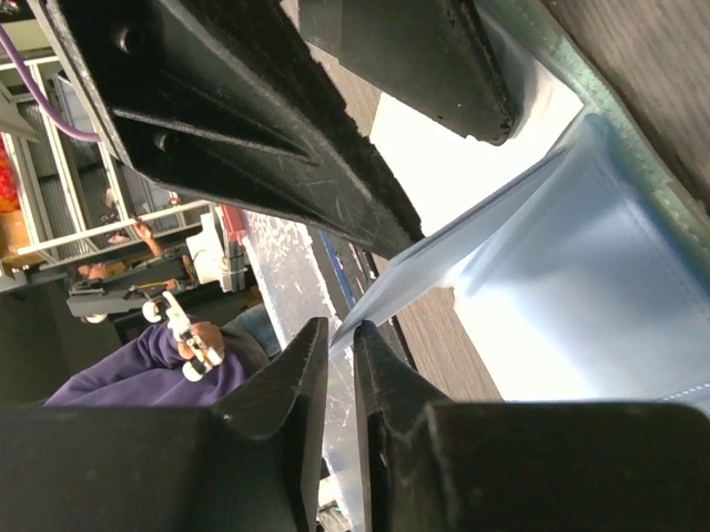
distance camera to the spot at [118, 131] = 11.1 cm
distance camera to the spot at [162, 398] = 104.9 cm
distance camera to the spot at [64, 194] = 385.2 cm
